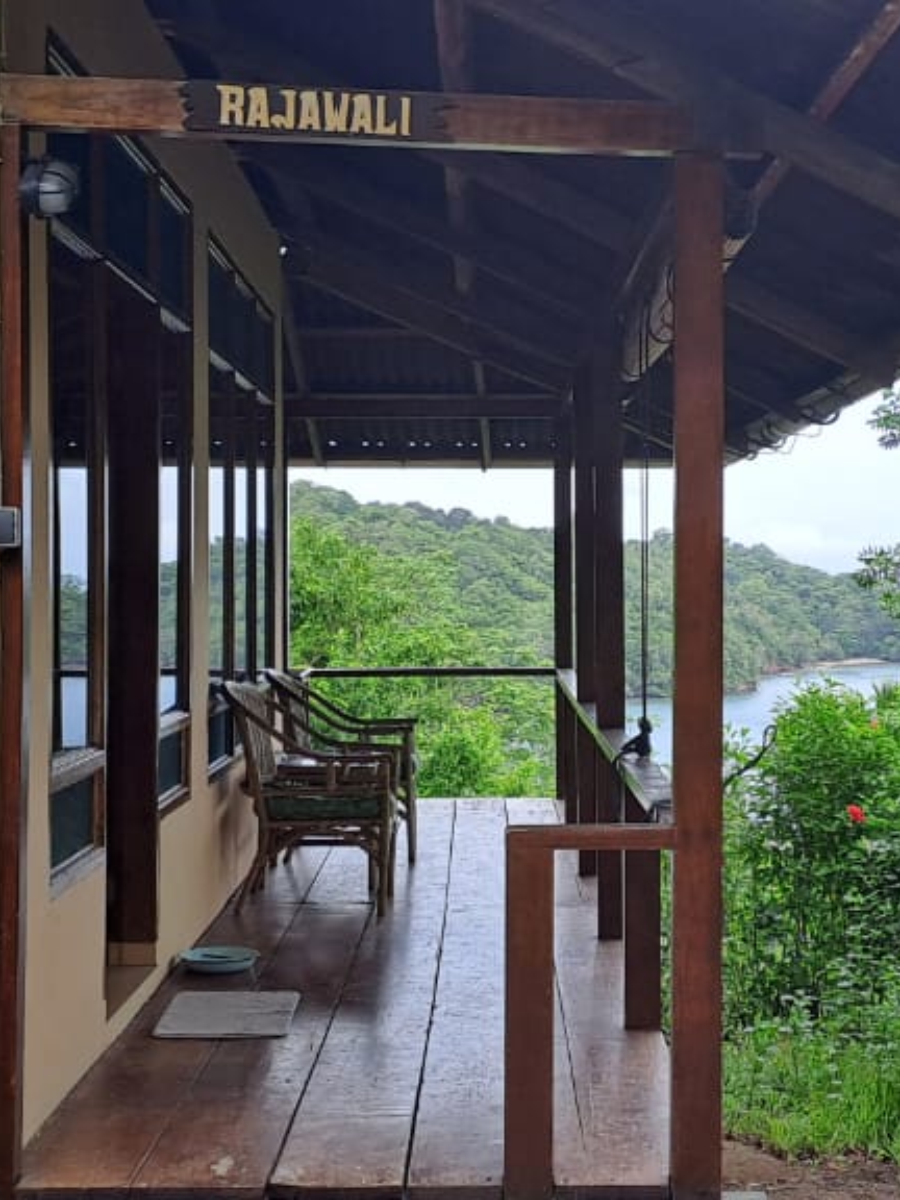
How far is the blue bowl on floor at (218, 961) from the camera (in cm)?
532.8
